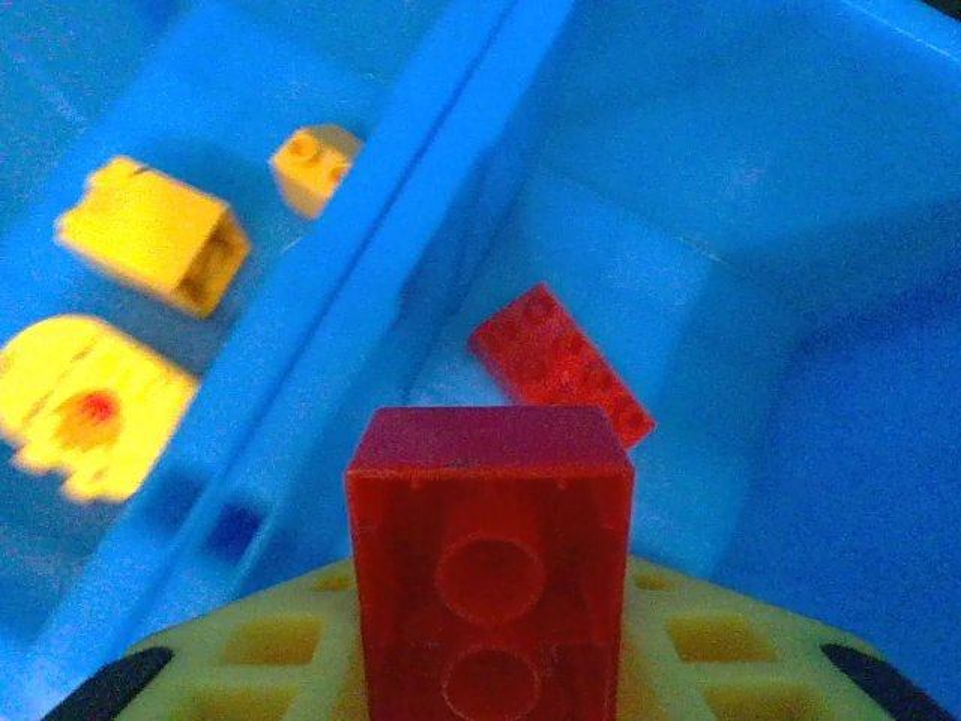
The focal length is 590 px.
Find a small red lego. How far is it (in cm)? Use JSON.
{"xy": [491, 511], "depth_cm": 6.4}
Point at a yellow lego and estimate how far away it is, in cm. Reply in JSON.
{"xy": [147, 229], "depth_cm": 17.7}
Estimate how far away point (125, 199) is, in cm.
17.9
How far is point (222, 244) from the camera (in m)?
0.20
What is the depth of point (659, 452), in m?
0.22
